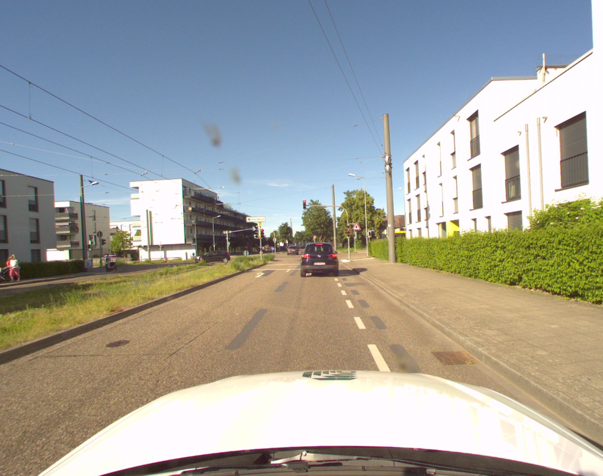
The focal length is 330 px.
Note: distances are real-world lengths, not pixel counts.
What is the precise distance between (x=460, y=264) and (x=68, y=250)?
82.0m

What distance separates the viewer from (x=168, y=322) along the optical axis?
6901mm

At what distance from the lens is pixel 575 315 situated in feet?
17.3

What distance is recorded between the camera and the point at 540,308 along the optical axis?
5.96 m

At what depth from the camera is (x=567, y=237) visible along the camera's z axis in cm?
654

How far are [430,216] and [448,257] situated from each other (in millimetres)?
12472

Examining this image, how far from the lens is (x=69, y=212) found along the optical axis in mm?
73050

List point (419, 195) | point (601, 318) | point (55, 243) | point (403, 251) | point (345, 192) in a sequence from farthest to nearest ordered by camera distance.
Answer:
point (345, 192) → point (55, 243) → point (419, 195) → point (403, 251) → point (601, 318)

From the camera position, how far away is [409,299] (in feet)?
26.2

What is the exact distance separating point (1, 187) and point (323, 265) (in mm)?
30175

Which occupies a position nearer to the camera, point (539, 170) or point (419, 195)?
point (539, 170)

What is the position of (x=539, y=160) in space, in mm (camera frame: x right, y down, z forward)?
(9464, -3040, 12424)

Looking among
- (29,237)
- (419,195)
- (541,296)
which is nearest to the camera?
(541,296)

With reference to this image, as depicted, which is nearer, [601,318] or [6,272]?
[601,318]

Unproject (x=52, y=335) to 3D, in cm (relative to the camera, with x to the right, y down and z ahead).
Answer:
(-410, 160, 576)

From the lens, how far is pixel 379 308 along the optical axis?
768 centimetres

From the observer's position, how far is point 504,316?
18.3 ft

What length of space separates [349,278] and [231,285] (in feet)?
16.7

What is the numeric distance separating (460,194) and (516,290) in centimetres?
1304

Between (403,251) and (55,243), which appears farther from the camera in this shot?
(55,243)

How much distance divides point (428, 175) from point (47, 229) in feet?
117

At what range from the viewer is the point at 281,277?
16.0 m

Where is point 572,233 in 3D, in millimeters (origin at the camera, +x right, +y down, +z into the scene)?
(5571, -83, 6345)
